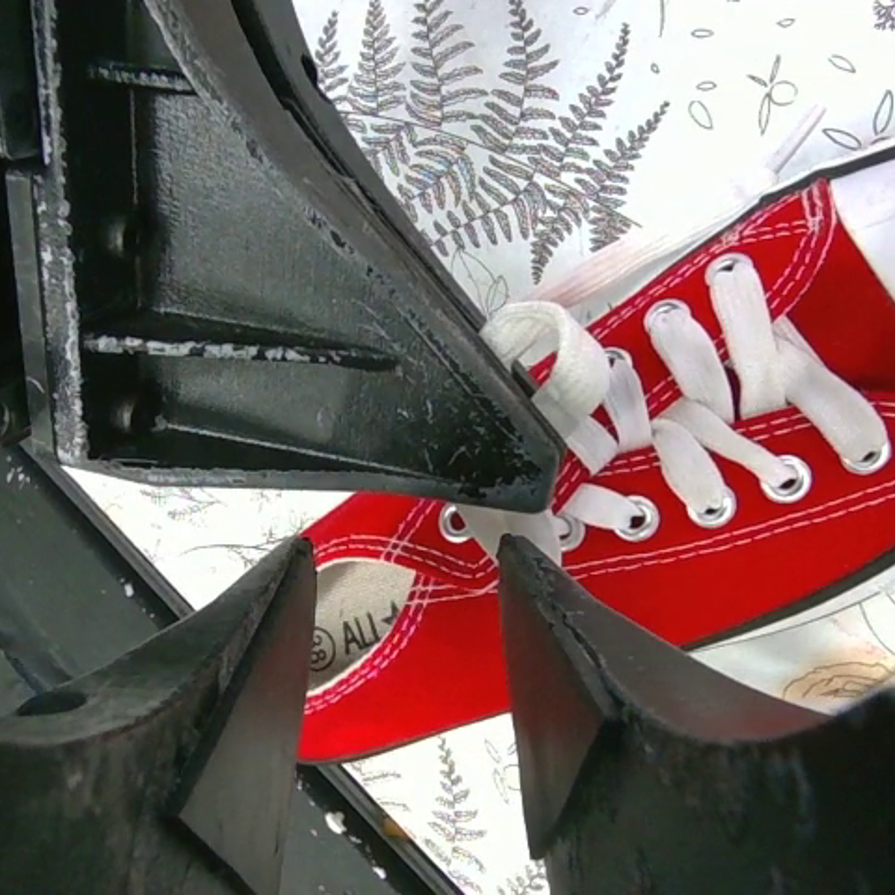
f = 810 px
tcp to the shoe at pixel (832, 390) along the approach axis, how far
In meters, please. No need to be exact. around 0.03 meters
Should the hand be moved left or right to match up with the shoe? right
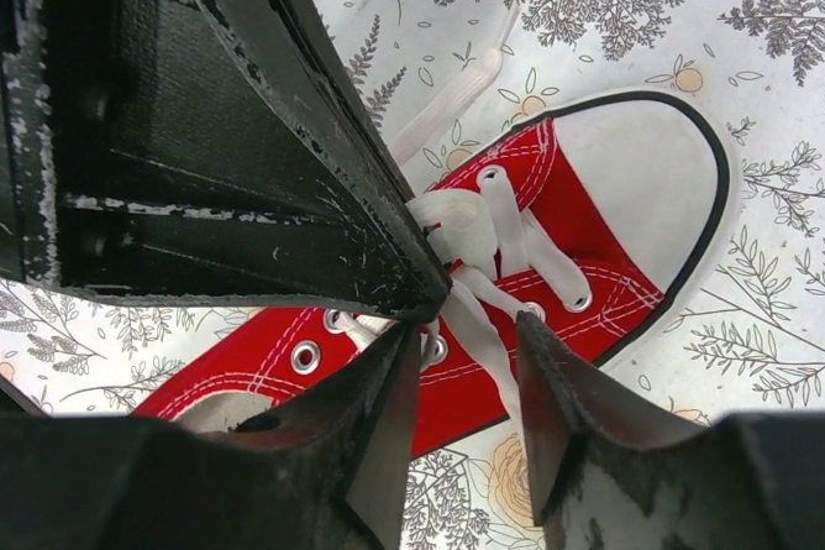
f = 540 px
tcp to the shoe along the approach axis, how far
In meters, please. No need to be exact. around 0.04 meters
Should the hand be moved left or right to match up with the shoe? right
